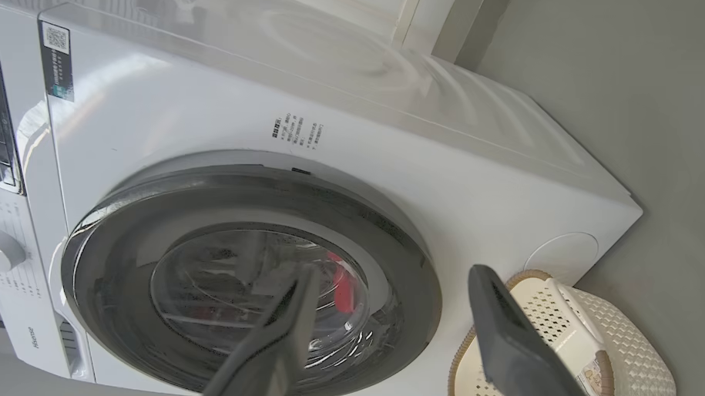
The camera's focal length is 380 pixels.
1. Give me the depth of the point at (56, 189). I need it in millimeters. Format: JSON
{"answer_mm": 429}
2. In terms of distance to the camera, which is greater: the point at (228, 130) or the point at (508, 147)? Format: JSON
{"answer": "point at (508, 147)"}
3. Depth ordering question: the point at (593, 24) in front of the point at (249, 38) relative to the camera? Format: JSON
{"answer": false}
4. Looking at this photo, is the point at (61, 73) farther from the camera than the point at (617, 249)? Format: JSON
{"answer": false}
